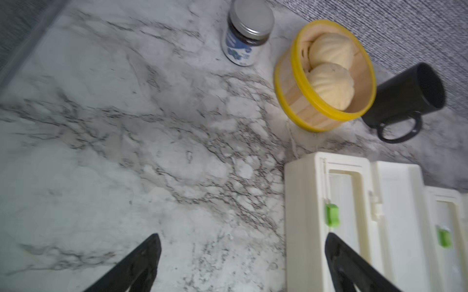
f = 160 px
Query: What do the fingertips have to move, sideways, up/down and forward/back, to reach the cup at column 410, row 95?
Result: 27.7 cm to the right, 4.1 cm up and 21.0 cm forward.
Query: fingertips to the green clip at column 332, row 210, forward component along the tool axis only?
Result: 7.1 cm.
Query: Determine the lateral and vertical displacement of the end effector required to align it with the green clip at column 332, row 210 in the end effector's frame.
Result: 10.3 cm to the right and 5.1 cm down.
